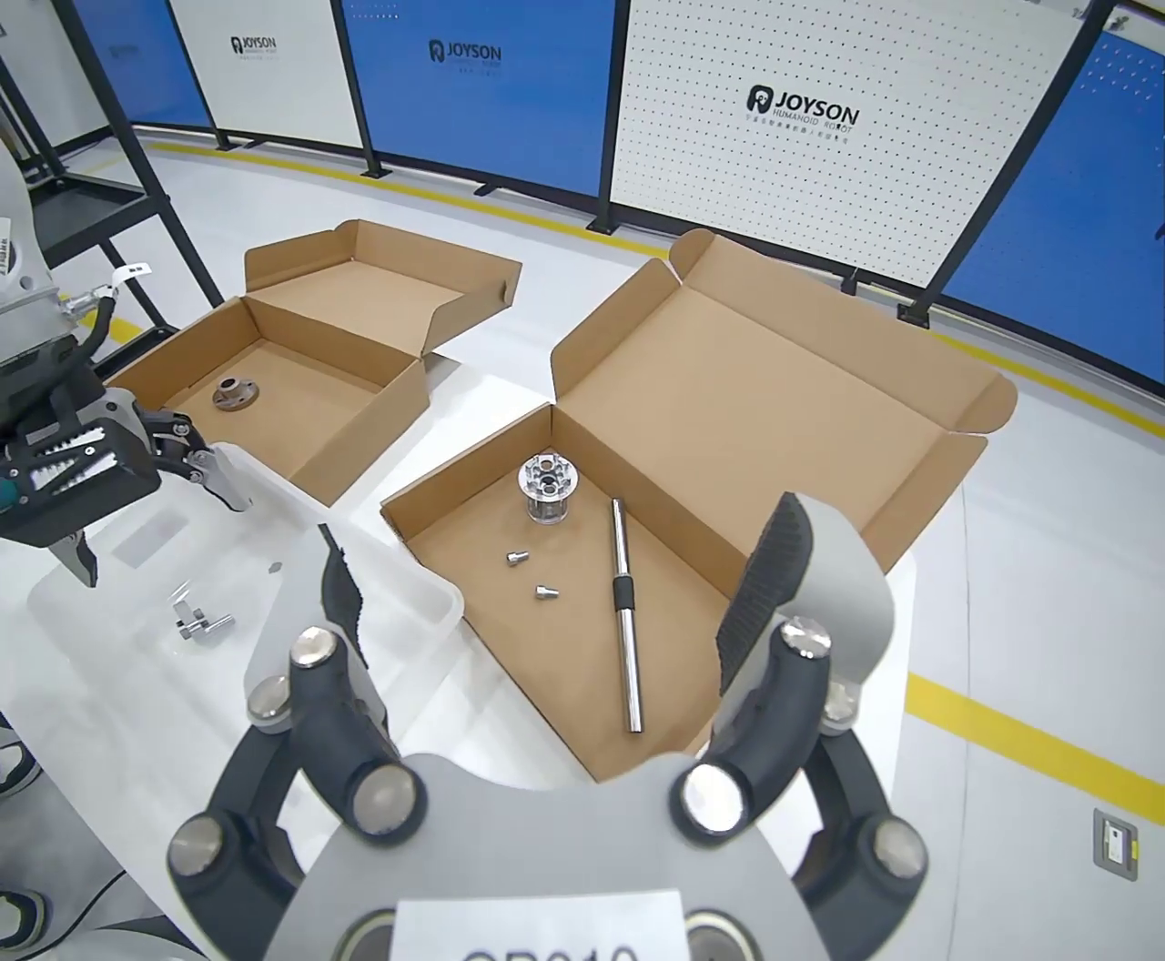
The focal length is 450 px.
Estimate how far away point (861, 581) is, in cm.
8.1
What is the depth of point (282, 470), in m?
0.487
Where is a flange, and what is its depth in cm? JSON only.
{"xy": [234, 394], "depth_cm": 53.5}
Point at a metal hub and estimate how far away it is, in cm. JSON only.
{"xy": [543, 487], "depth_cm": 41.5}
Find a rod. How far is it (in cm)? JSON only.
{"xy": [624, 614], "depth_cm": 39.1}
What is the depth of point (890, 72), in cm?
108.6
